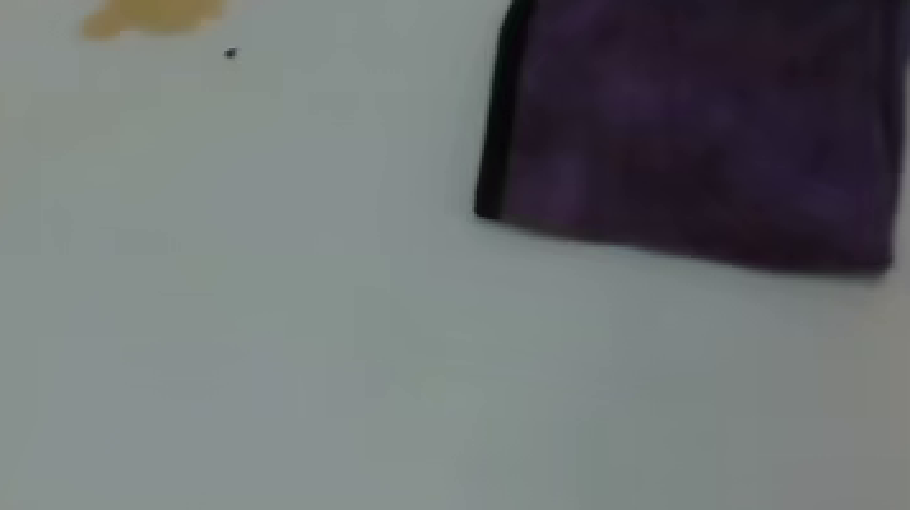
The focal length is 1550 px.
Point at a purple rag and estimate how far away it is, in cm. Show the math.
Location: (699, 95)
Endpoints: (504, 35), (904, 99)
Size in pixels = sqrt((904 - 504)**2 + (99 - 35)**2) = 405 px
True size ~ 12.6 cm
Depth = focal length * true size / size in pixels = 1550 * 12.6 / 405 = 48.2 cm
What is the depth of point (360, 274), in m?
0.50
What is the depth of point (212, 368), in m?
0.49
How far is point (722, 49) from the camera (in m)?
0.50
